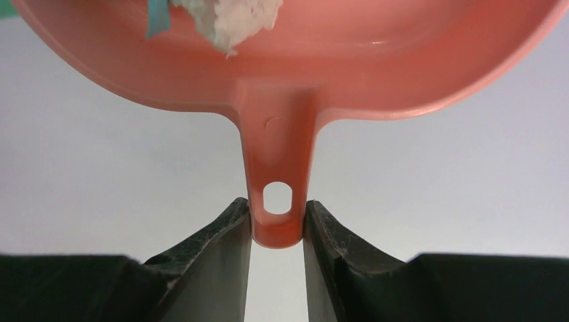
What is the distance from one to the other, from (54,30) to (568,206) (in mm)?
378

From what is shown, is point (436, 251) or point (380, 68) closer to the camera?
point (380, 68)

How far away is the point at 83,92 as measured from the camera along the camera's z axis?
0.811 feet

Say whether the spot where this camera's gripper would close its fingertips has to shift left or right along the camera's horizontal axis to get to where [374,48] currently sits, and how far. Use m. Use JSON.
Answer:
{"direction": "right", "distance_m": 0.037}

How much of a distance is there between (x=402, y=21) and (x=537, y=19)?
1.48 inches

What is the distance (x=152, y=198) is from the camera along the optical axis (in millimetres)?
272

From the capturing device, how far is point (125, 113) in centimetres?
24.8

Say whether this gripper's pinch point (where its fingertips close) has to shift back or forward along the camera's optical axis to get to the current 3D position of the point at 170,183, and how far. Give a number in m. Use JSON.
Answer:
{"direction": "forward", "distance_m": 0.117}

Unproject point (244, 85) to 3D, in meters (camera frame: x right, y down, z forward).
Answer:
(-0.013, -0.025, 0.097)

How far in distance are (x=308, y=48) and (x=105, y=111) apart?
0.216 m

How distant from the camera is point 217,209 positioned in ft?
0.888

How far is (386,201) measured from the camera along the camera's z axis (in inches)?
10.88

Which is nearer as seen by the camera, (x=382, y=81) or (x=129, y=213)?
(x=382, y=81)

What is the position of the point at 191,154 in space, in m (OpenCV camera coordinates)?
(-0.080, -0.005, 0.256)

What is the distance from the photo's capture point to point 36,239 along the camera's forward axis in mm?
308

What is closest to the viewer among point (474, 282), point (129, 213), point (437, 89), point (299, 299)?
point (474, 282)

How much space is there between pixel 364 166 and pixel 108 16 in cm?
22.4

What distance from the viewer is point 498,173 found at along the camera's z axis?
256mm

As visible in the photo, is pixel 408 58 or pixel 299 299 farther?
pixel 299 299

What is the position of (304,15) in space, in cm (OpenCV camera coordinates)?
(0.8, -5.1, 10.3)

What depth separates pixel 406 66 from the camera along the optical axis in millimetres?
102

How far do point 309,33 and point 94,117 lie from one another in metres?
0.229

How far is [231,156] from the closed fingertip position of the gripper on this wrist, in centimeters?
11.5

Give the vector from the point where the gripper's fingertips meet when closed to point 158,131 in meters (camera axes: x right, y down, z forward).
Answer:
(-0.105, -0.044, 0.102)

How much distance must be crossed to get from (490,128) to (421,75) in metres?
0.192

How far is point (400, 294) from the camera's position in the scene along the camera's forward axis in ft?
0.108

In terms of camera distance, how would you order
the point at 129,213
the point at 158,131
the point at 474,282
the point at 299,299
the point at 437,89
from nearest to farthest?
the point at 474,282 < the point at 437,89 < the point at 158,131 < the point at 129,213 < the point at 299,299
